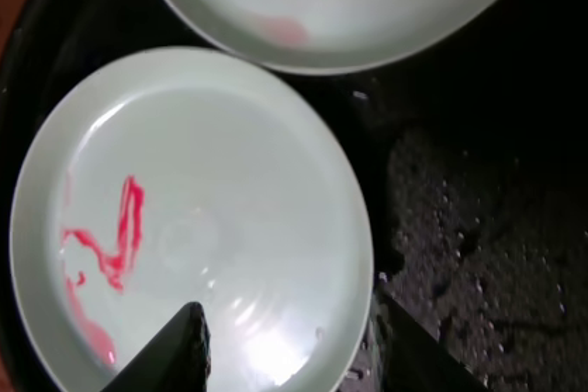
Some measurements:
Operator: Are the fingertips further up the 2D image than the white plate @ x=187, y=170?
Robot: No.
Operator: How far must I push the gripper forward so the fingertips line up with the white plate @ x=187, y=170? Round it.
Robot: I'd say 5 inches.
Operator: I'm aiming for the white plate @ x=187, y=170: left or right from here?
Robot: Left, I think.
